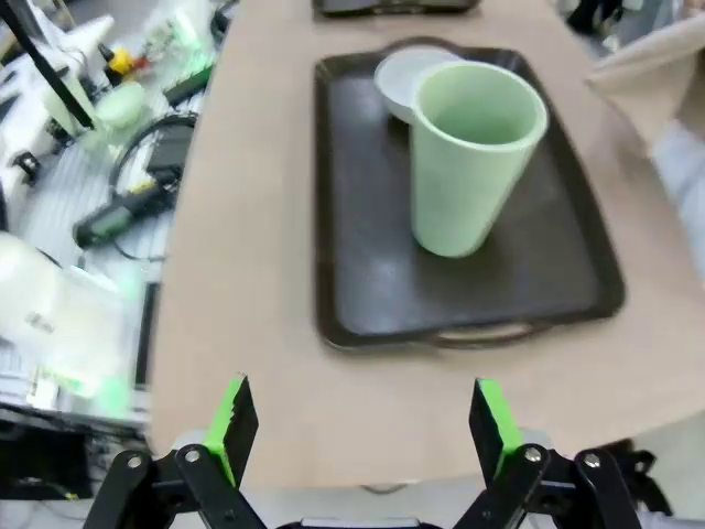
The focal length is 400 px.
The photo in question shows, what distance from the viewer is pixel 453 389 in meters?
0.32

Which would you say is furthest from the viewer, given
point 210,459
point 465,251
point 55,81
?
point 55,81

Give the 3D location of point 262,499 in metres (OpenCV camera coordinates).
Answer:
(-0.261, 0.627, 0.963)

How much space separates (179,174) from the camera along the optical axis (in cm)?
59.9

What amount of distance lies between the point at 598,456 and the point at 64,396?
0.61 meters

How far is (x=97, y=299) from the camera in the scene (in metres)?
0.45

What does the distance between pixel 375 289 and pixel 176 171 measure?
1.446 feet

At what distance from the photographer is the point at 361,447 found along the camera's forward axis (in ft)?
0.98

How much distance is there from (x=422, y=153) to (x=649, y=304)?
11.23 inches

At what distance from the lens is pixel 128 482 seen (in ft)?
0.24

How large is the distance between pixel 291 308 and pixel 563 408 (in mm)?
257

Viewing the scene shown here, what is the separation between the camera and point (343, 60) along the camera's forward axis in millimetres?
471

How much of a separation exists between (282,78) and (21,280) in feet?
1.36

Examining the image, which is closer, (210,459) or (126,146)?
(210,459)

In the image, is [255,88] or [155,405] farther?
[255,88]

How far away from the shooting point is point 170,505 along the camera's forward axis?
86 millimetres

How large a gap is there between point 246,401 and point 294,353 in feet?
0.70

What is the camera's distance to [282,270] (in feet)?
1.22

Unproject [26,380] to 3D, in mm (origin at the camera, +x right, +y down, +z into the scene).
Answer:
(-532, 174, 469)

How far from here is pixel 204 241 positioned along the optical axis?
39.4 centimetres

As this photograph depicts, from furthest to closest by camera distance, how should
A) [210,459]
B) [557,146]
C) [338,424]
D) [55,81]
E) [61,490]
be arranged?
[61,490]
[55,81]
[557,146]
[338,424]
[210,459]

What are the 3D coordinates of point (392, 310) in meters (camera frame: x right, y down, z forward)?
(0.031, 0.032, 0.344)

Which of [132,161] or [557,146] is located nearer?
[557,146]
